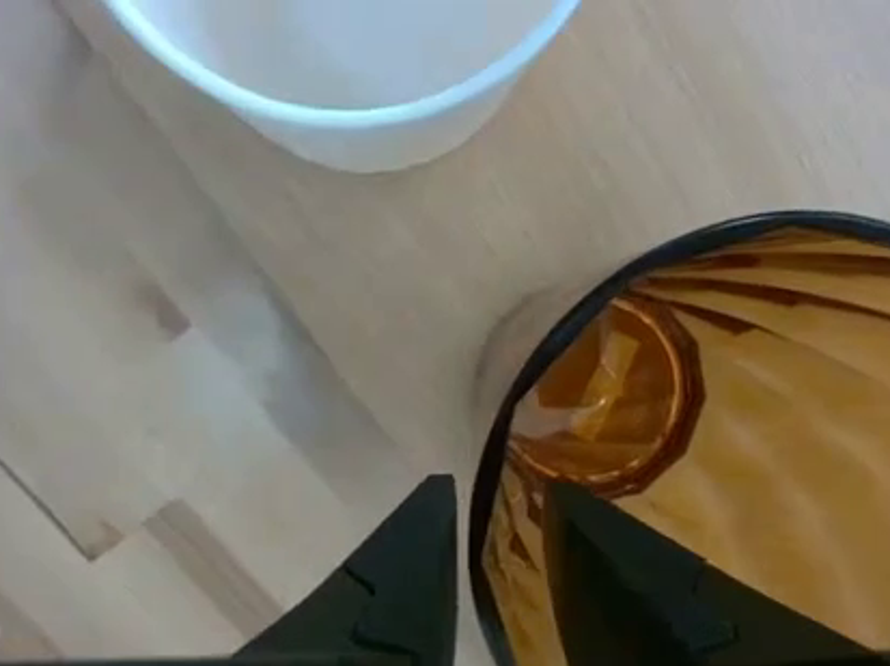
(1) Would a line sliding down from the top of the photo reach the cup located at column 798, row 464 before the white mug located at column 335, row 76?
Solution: no
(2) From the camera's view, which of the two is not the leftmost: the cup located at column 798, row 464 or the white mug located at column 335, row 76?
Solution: the cup
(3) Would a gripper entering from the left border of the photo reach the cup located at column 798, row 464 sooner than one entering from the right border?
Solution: no
